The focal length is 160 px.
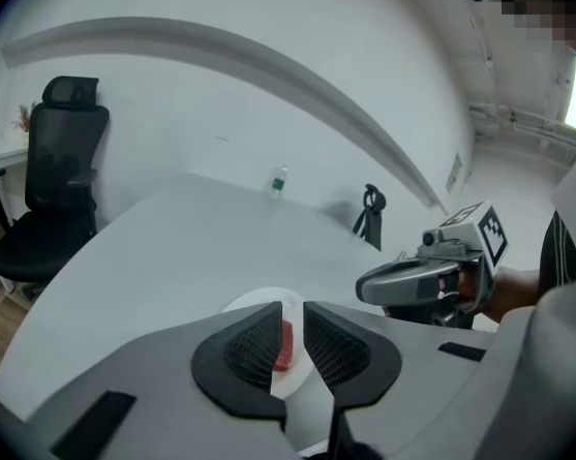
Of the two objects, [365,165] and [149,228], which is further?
[365,165]

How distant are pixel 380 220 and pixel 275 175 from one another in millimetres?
843

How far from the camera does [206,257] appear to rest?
0.854 feet

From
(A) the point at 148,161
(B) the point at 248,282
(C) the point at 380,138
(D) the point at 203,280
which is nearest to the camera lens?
(D) the point at 203,280

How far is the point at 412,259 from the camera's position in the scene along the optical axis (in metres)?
0.17

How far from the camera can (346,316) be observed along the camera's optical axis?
8.2 cm

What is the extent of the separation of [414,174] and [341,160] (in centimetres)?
93.7

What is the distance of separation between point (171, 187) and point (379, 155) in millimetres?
1425

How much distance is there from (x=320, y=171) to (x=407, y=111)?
2.901ft

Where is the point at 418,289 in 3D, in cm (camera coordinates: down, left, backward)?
(5.6, -12.0, -11.5)

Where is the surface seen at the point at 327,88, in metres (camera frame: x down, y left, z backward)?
(-0.801, -0.221, -0.686)

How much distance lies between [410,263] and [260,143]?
0.91 meters

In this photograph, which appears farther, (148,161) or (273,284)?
(148,161)

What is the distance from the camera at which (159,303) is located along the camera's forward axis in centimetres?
15.0

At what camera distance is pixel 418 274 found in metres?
0.12

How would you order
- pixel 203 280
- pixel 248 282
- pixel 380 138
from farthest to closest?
1. pixel 380 138
2. pixel 248 282
3. pixel 203 280

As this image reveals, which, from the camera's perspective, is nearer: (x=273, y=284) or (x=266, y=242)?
(x=273, y=284)

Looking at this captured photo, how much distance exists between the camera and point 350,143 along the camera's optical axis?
998 millimetres

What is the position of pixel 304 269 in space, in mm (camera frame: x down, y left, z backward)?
(90, -38, -351)

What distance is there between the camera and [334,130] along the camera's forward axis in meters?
0.92

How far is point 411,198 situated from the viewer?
1.53 meters

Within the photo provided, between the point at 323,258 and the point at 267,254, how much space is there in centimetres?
17.4

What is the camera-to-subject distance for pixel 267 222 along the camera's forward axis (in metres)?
0.53
